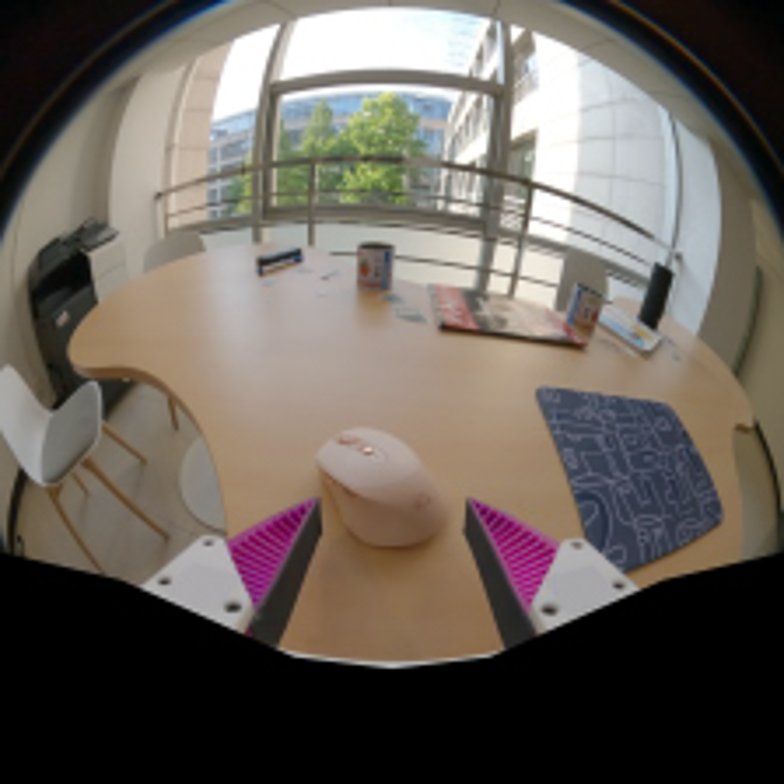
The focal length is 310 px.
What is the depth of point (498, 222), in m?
1.607
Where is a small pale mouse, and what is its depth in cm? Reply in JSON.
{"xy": [383, 491], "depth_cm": 18.9}
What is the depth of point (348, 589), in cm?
16.8
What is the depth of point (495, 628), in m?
0.147
